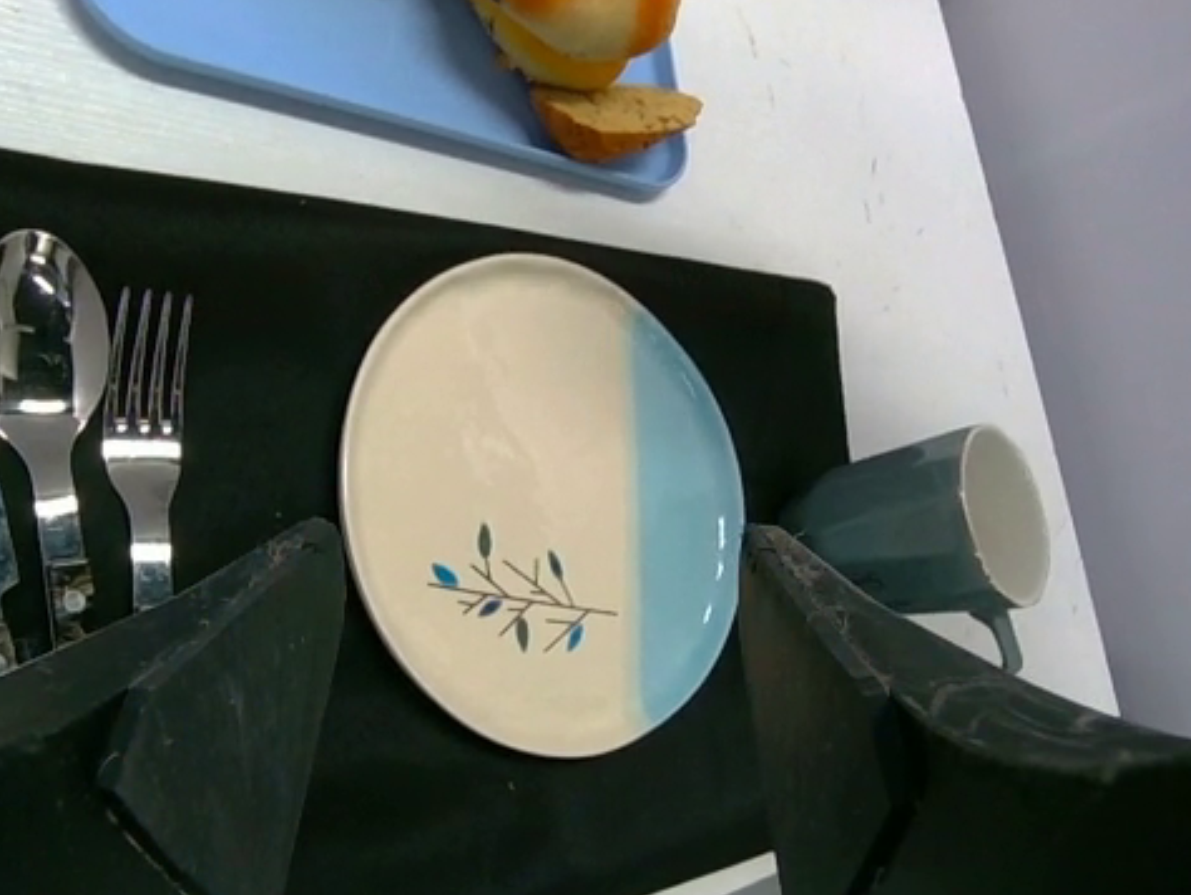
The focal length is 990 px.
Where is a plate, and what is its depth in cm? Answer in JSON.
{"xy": [543, 476], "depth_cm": 41.3}
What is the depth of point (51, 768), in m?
0.067
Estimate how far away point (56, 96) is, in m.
0.336
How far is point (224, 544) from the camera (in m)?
0.325
